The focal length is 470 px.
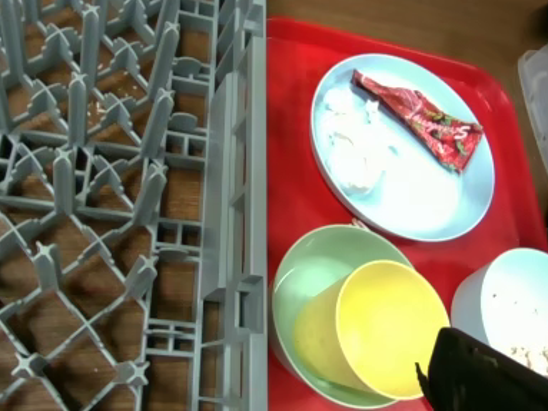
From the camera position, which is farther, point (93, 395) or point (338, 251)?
point (338, 251)

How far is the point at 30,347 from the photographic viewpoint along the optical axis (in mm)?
274

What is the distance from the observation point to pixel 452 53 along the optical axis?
0.537 m

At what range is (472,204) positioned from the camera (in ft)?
1.453

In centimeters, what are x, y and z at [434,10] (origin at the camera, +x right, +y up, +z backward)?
(18.1, 22.3, -55.4)

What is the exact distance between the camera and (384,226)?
399 mm

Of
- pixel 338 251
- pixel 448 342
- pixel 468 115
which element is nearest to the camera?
pixel 448 342

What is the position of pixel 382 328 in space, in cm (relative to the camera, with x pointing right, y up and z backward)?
(7.1, -8.3, -33.0)

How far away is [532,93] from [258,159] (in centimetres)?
40.9

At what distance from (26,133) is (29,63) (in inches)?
2.36

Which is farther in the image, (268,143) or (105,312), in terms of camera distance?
(268,143)

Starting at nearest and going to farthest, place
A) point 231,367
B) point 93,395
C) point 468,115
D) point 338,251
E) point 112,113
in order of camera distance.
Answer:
1. point 231,367
2. point 93,395
3. point 112,113
4. point 338,251
5. point 468,115

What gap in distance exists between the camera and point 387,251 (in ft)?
1.159

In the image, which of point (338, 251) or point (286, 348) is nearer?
point (286, 348)

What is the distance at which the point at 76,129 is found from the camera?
0.299 m

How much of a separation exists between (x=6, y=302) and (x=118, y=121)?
0.150m

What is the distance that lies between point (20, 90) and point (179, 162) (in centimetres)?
13.3

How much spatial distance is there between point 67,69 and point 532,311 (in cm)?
43.5

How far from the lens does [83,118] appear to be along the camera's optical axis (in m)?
0.288

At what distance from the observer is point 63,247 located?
30.0cm

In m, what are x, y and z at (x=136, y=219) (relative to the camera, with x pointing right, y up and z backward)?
(-0.095, -0.010, -0.310)

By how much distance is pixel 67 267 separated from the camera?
0.289 meters

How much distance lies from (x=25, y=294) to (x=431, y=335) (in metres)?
0.255
